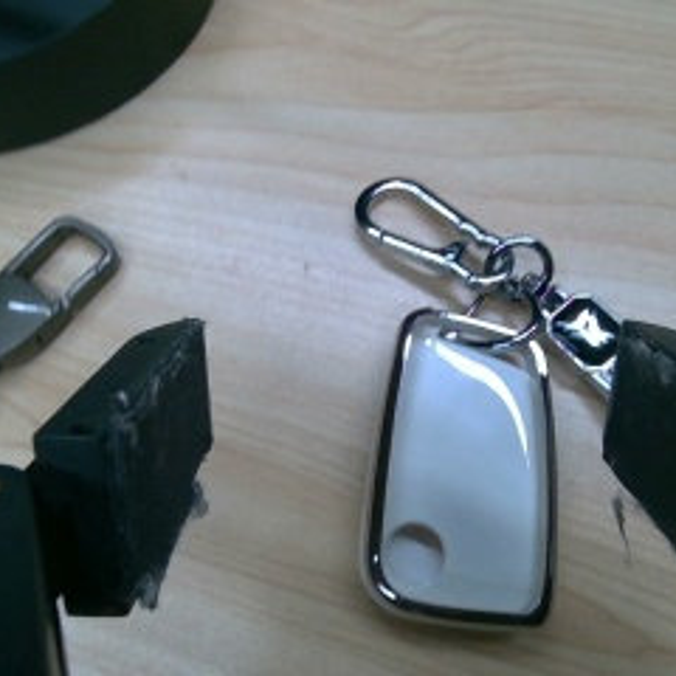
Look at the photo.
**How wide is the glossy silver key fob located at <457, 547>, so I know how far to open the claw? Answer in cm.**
The breadth of the glossy silver key fob located at <457, 547> is about 3.9 cm.

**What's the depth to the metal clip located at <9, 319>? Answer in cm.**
From where the picture was taken, the metal clip located at <9, 319> is about 14.9 cm away.

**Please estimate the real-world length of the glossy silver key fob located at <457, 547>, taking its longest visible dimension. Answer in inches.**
Judging from the image, the glossy silver key fob located at <457, 547> is about 2.5 in long.

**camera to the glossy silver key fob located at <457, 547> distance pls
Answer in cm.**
Along the camera's viewing axis, the glossy silver key fob located at <457, 547> is 12.8 cm out.

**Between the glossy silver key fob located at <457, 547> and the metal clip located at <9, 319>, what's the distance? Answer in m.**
The vector from the glossy silver key fob located at <457, 547> to the metal clip located at <9, 319> has a length of 0.118 m.

